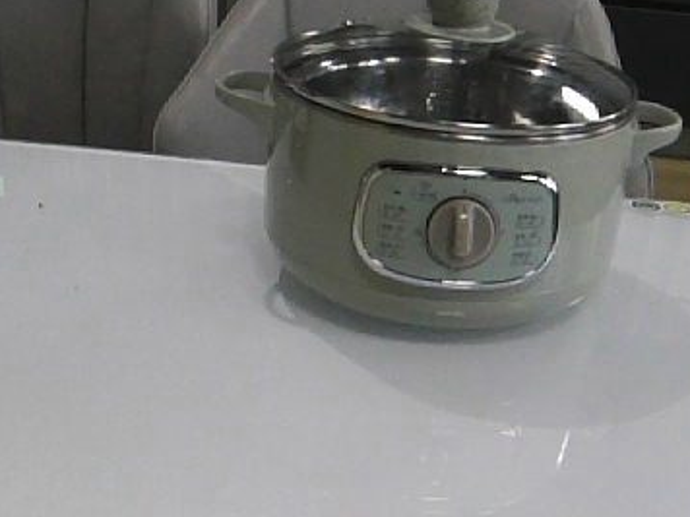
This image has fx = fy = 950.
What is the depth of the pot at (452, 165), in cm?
58.7
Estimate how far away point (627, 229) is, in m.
0.809
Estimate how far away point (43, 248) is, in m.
0.675
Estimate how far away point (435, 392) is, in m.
0.564
